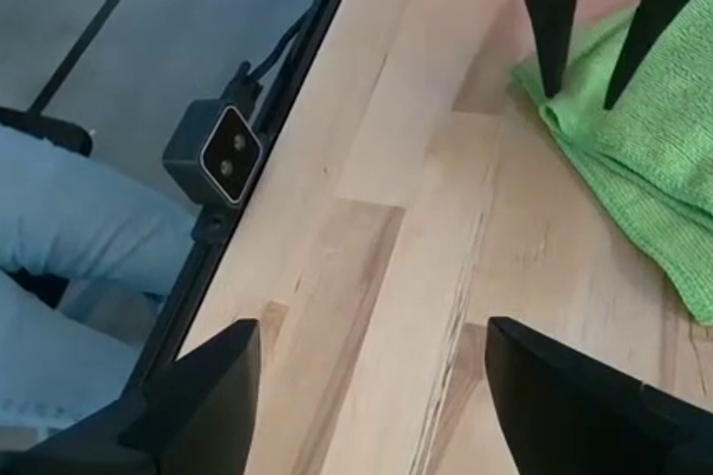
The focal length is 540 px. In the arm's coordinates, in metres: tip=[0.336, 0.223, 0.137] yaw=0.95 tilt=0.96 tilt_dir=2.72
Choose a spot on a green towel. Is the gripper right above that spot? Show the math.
Green towel: pixel (712, 162)
Going straight down, the gripper lands at: (448, 469)
Offset right in the picture ~ 0.134 m
Offset up in the picture ~ 0.123 m
Picture right, in the arm's axes = (cos(yaw), sin(yaw)) = (cos(0.95), sin(0.95)) = (0.582, 0.813)
Picture up, in the arm's axes = (-sin(yaw), cos(yaw)) = (-0.813, 0.582)
Move = offset right * picture right + offset up * picture up = 0.134 * (0.582, 0.813) + 0.123 * (-0.813, 0.582) = (-0.022, 0.181) m
Target = tip + move = (0.336, 0.223) + (-0.022, 0.181) = (0.314, 0.404) m
Distance to move = sqrt((-0.022)**2 + 0.181**2) = 0.182 m
Lined up (within 0.02 m)? 0.182 >= 0.02, so no
